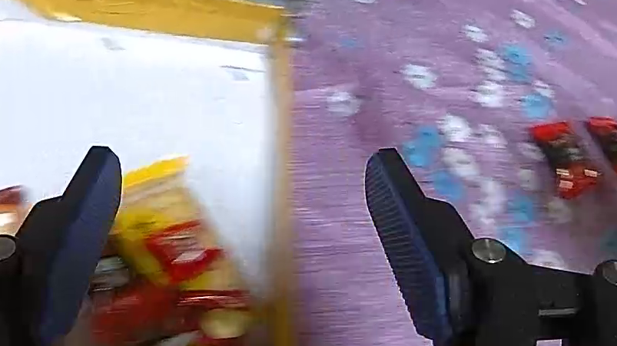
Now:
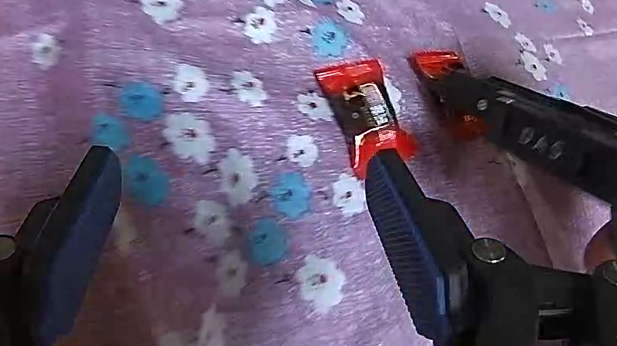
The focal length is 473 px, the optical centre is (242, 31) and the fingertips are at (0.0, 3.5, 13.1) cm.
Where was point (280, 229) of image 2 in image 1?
[520, 231]
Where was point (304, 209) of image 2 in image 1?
[533, 218]
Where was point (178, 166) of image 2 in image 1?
[458, 182]
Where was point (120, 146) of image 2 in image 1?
[425, 164]
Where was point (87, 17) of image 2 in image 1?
[375, 80]
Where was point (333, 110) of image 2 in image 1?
[545, 154]
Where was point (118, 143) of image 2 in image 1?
[423, 162]
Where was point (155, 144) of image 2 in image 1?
[444, 166]
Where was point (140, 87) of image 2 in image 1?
[425, 128]
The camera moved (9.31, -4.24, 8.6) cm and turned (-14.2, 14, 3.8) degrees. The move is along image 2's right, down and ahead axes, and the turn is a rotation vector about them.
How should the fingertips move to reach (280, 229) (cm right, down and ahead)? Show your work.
Match in image 1: (520, 231)
Lens distortion: too large to triangulate
Depth ≈ 19.7 cm
Right of the camera ≈ 1.7 cm
Down from the camera ≈ 8.8 cm
Offset = (right, down, depth) − fingertips = (1.7, 8.8, 19.7) − (0.0, 3.5, 13.1) = (1.7, 5.3, 6.6) cm
Between the fingers? no
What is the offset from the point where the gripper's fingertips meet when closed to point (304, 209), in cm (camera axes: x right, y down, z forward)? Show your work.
Match in image 1: (533, 218)
Lens distortion: too large to triangulate
Depth ≈ 20.6 cm
Right of the camera ≈ 2.9 cm
Down from the camera ≈ 8.2 cm
Offset = (right, down, depth) − fingertips = (2.9, 8.2, 20.6) − (0.0, 3.5, 13.1) = (2.9, 4.7, 7.5) cm
Between the fingers? no
